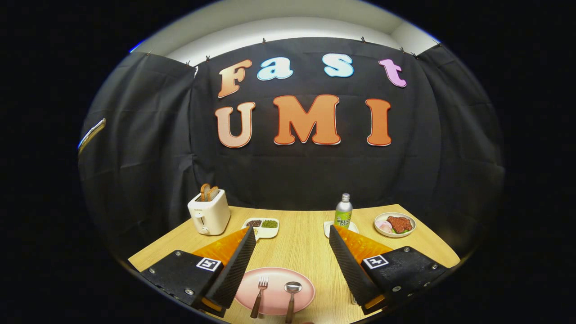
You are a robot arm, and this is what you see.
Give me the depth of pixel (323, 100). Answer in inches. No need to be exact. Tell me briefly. I'd say 27 inches.
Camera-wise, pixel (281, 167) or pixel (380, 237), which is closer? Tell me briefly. Looks like pixel (380, 237).
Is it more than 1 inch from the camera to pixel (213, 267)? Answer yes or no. Yes.
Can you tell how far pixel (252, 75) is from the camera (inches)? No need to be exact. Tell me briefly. Around 28 inches.
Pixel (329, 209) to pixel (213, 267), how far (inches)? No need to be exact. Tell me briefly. roughly 33 inches
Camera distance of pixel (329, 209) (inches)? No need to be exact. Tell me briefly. Roughly 32 inches.
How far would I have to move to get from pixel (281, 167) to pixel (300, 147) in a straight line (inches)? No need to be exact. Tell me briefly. Straight line: 7 inches.
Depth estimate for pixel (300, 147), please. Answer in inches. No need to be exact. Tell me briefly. Roughly 30 inches from the viewpoint.
